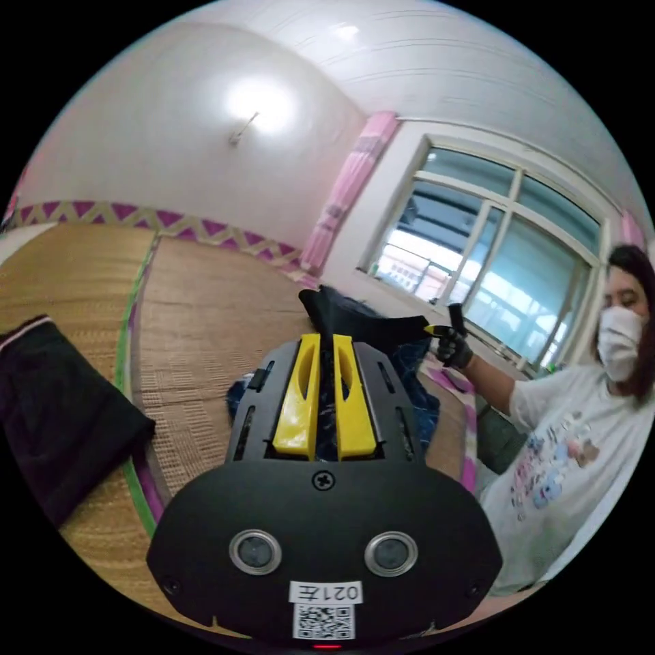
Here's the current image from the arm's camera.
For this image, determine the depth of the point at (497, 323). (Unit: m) 1.35 m
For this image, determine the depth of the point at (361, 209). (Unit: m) 1.94 m
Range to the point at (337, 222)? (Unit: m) 2.04 m
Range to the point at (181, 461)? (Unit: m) 0.19 m
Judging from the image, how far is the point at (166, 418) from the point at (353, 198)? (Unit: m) 2.50 m
